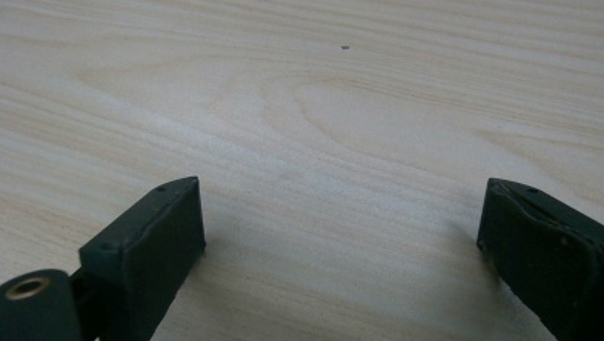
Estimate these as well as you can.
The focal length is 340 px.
The distance from the camera to the surface at <369, 165> is 113 mm.
Of the surface at <57, 254> and the surface at <432, 54>, the one nearer the lens is the surface at <57, 254>.
The surface at <255, 83> and the surface at <188, 283> differ in depth, and the closer of them is the surface at <188, 283>.
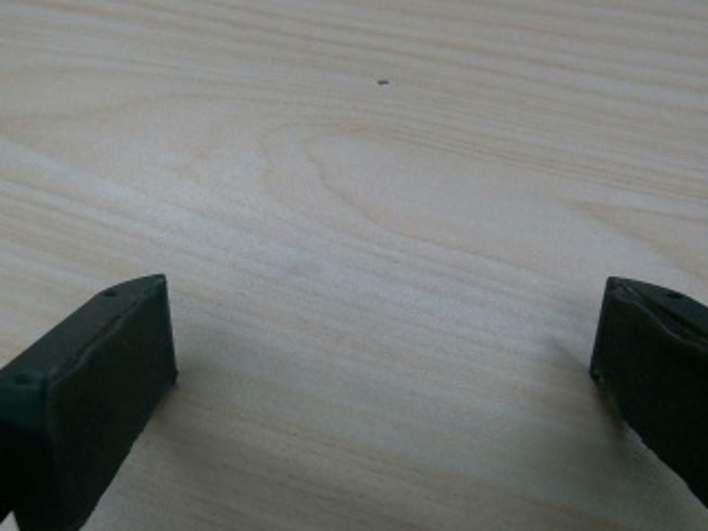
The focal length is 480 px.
The distance from the camera to the surface at <640, 295> is 78 mm.
Of the surface at <425, 275> and the surface at <496, 481>, the one nearer the lens is the surface at <496, 481>.
